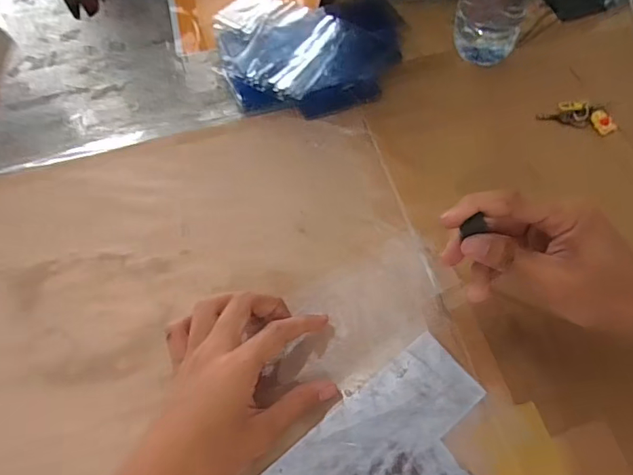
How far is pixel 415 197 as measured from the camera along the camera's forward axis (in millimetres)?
405

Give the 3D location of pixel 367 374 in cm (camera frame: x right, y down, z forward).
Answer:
(3.6, 9.7, 32.4)

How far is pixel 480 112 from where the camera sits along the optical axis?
45.0 cm

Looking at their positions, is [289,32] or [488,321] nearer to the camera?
[488,321]

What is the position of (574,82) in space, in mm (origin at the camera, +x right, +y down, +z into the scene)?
(267, -161, 462)

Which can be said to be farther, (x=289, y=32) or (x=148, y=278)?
(x=289, y=32)

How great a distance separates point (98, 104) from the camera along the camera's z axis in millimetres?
513

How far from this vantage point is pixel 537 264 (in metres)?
0.259

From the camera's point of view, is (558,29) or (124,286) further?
(558,29)

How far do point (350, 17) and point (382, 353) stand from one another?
35.0 cm

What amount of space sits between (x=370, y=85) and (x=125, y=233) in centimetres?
25.6

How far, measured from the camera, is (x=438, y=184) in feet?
1.361

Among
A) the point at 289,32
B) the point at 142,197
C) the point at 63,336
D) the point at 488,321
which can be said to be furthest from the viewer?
the point at 289,32

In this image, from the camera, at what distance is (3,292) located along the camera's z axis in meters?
0.396

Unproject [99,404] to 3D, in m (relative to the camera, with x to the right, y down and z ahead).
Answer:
(-0.149, 0.117, 0.343)

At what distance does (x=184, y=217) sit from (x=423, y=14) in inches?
13.89

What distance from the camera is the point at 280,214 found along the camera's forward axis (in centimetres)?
40.5

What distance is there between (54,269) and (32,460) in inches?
5.63

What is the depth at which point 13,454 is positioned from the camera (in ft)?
1.111

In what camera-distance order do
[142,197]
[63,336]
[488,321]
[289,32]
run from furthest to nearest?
1. [289,32]
2. [142,197]
3. [63,336]
4. [488,321]

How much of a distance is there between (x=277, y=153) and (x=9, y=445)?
0.296m

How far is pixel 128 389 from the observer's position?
34.5 cm

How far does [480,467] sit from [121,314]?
281 mm
